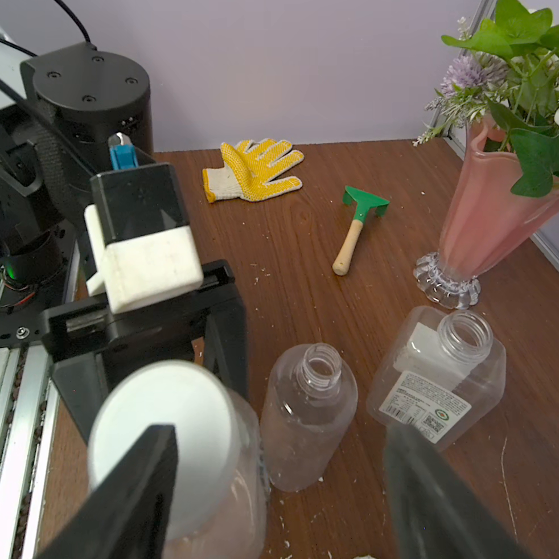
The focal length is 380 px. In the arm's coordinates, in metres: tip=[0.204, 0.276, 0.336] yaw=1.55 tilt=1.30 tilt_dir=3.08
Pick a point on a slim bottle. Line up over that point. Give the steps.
Slim bottle: at (308, 410)
Spot straight below the gripper: below the picture
Offset right in the picture ≈ 0.053 m
Offset up in the picture ≈ 0.087 m
Picture right, in the arm's axes = (cos(yaw), sin(yaw)) = (cos(1.55), sin(1.55)) = (0.021, 1.000)
Picture up, in the arm's axes = (-sin(yaw), cos(yaw)) = (-1.000, 0.021)
Move = offset right × picture right + offset up × picture up = 0.053 × (0.021, 1.000) + 0.087 × (-1.000, 0.021) = (-0.086, 0.055) m
Goal = tip + move = (0.204, 0.276) + (-0.086, 0.055) = (0.118, 0.331) m
Distance to move = √((-0.086)² + 0.055²) = 0.102 m
Lined up before moving (within 0.02 m)? 0.102 ≥ 0.02, so no
